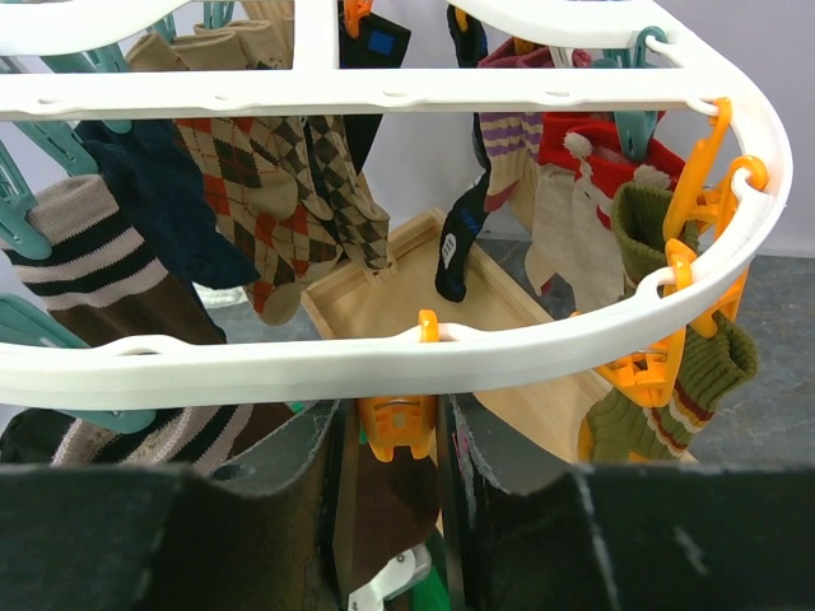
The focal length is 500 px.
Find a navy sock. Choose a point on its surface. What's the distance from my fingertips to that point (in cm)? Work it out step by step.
Where the fingertips would meet: pixel (398, 376), depth ≈ 14.9 cm
Navy sock: pixel (467, 215), depth ≈ 62.3 cm
Ahead = object depth - fingertip depth = 62.3 - 14.9 = 47.4 cm
Right of the fingertips ≈ 8.1 cm
Down from the fingertips ≈ -13.5 cm
Straight-line distance = √(ahead² + right² + down²) = √(47.4² + 8.1² + (-13.5)²) = 49.9 cm
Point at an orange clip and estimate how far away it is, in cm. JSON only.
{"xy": [395, 420], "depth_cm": 12.6}
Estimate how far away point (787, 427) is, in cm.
50.8
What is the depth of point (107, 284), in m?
0.248
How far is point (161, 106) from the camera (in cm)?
18.0
